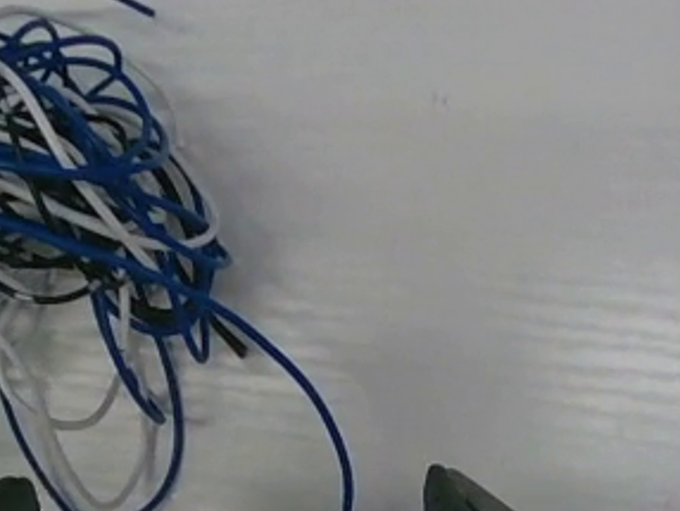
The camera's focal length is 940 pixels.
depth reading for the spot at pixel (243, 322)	216 mm
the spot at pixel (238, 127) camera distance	228 mm
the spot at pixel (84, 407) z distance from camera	223 mm
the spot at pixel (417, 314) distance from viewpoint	215 mm
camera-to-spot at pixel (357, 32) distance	227 mm
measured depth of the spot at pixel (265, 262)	222 mm
